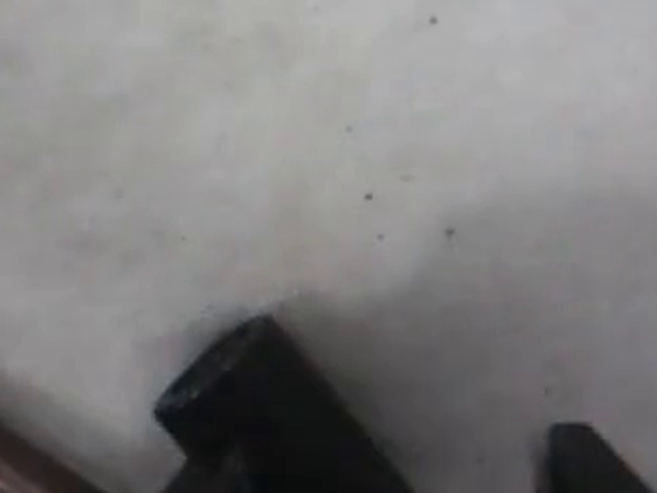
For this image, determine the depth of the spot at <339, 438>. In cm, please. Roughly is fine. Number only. 12
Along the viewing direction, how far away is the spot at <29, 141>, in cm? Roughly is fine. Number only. 13
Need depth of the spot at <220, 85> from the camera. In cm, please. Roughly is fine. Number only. 12
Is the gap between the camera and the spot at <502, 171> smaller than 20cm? Yes
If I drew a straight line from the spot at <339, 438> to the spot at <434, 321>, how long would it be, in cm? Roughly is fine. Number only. 2
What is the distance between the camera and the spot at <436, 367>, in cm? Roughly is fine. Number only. 13
